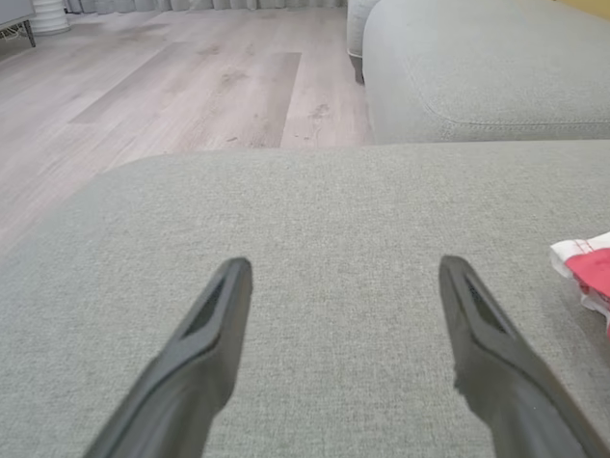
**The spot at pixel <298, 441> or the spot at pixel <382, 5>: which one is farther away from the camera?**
spot at pixel <382, 5>

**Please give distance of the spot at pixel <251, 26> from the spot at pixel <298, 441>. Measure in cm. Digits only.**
304.8

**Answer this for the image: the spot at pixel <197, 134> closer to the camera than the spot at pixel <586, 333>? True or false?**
False.

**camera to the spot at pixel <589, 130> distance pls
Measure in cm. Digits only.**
58.0

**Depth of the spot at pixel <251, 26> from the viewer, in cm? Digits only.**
292.2

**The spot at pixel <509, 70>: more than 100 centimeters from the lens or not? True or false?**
False.

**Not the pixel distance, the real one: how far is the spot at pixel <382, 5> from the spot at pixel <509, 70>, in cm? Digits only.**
83.5

